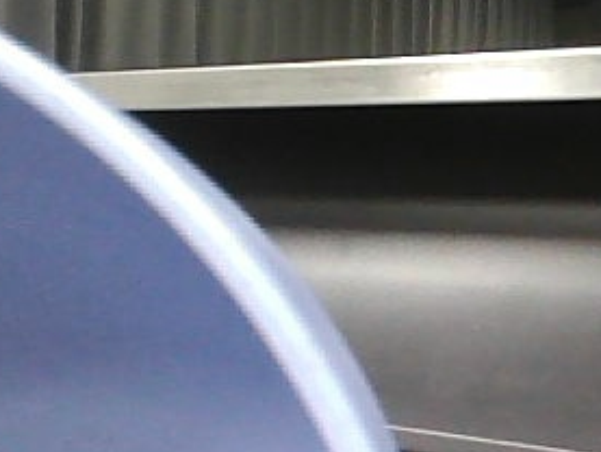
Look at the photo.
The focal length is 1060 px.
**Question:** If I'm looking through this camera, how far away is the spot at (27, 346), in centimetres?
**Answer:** Around 14.8 centimetres.

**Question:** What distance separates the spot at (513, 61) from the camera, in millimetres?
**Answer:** Around 303 millimetres.

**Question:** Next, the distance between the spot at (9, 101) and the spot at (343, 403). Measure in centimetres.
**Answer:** Around 5.6 centimetres.

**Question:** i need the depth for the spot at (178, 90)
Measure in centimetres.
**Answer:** Around 38.6 centimetres.

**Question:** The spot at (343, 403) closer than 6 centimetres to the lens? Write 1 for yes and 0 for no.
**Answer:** 0

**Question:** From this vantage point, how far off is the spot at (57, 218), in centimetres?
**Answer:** Around 13.4 centimetres.

